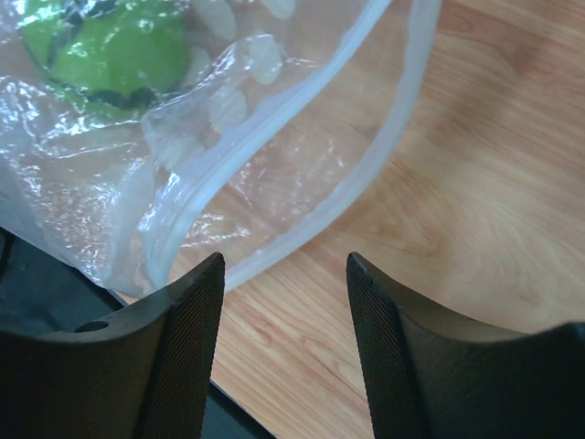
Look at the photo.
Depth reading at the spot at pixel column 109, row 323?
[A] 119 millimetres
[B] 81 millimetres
B

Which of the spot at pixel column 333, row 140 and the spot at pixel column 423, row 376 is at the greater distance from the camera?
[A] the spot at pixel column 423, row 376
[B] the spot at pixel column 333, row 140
B

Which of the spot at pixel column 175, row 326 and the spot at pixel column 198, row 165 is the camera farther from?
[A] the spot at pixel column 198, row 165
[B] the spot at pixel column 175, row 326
A

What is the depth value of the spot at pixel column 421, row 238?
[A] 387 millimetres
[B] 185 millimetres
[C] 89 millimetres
B

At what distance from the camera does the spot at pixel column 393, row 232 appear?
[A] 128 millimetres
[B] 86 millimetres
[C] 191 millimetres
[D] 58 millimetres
C

